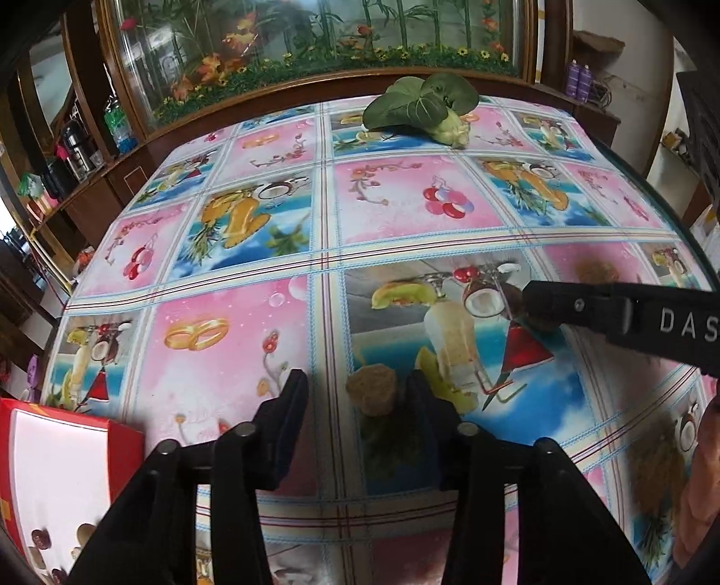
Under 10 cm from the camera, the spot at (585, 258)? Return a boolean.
false
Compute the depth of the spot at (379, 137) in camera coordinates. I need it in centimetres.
That's 28.5 cm.
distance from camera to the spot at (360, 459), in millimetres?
Close to 107 mm.
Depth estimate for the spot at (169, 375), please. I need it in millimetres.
Estimated at 137 mm.
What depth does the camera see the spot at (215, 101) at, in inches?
Roughly 30.9 in.
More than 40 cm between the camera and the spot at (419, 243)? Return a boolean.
false
